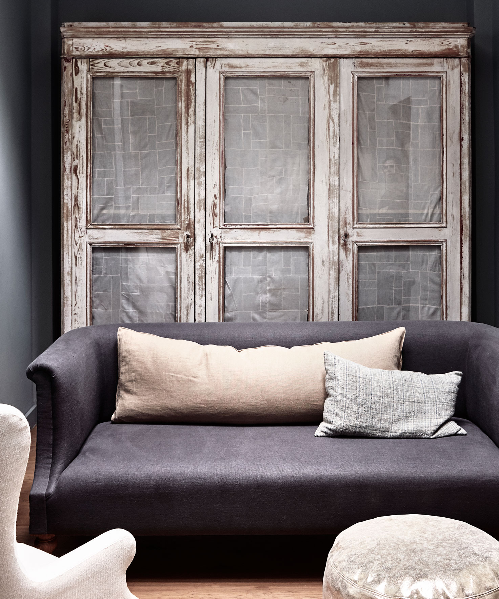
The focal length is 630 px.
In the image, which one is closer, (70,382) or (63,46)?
(70,382)

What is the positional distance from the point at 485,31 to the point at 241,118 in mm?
1510

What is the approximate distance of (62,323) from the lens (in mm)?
3288

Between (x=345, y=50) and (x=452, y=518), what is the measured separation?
2267mm

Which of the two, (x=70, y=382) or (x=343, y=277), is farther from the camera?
(x=343, y=277)

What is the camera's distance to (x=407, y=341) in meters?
2.47

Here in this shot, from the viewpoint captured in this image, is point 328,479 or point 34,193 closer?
point 328,479

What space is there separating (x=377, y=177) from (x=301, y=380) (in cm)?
139

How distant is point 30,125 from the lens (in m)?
3.52

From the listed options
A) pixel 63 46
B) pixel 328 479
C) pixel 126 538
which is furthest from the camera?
pixel 63 46

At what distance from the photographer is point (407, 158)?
3.19 m

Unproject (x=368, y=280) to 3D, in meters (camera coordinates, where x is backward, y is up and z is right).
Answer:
(-3.25, 0.10, 0.62)

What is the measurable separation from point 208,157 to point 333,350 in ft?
4.37

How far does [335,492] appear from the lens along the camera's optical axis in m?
1.92

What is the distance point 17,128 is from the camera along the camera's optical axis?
328 cm

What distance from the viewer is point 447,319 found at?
126 inches

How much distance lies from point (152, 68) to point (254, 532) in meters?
2.28

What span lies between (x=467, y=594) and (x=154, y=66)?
2.69m

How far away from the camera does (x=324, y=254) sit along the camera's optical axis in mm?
3224

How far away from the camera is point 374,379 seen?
7.24 ft

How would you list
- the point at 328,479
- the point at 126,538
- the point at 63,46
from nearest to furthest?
the point at 126,538 → the point at 328,479 → the point at 63,46

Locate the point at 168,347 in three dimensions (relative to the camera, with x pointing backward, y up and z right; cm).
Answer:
(-234, -18, -30)

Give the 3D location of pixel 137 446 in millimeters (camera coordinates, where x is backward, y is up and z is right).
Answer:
(-2085, -477, -365)
